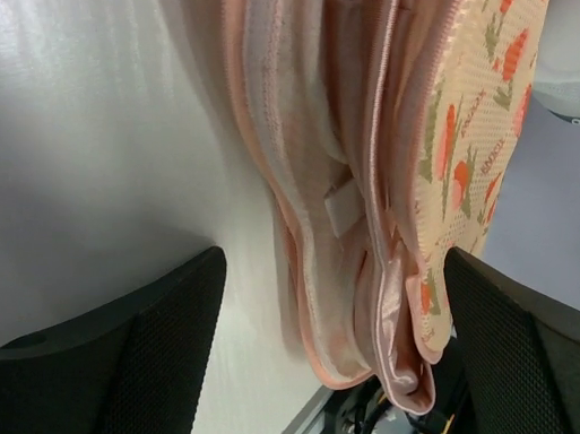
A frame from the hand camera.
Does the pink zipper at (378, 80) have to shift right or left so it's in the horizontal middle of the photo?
Left

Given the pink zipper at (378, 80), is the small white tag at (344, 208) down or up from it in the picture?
Down

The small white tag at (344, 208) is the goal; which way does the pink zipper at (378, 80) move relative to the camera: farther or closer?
Farther

